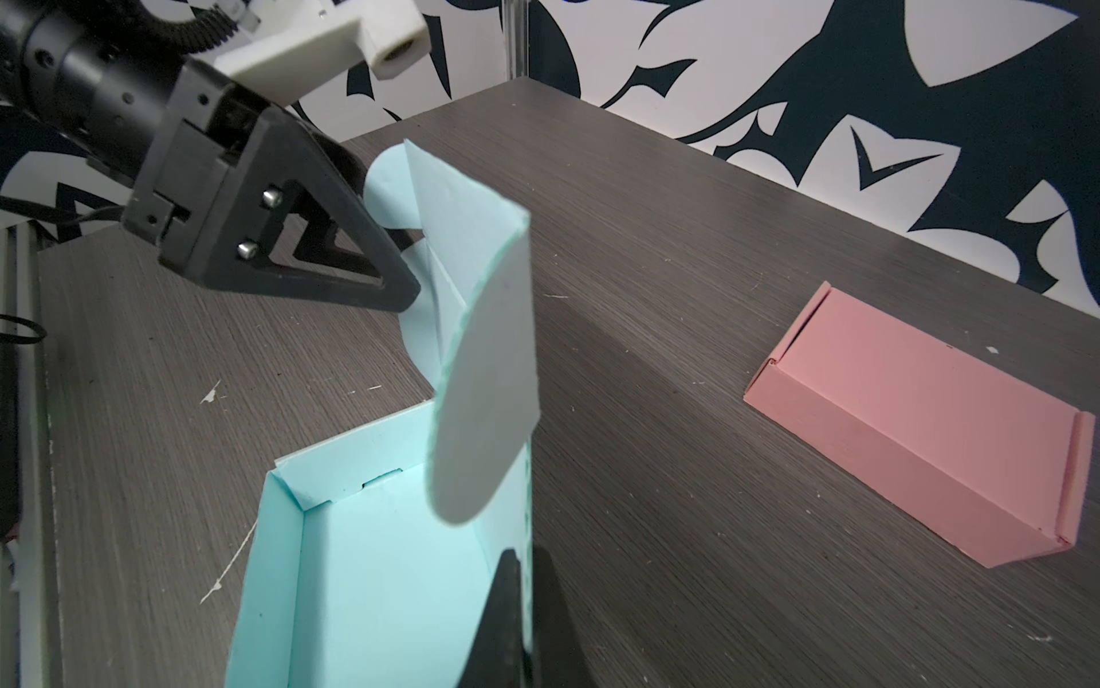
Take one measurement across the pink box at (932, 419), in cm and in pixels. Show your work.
Real span: about 10.8 cm
Edges: (892, 502), (965, 354)
Span in pixels = sqrt((965 - 892)^2 + (502 - 354)^2) = 165 px
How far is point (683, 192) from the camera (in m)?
0.47
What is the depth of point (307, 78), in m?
0.16
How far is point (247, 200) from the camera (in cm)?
13.5
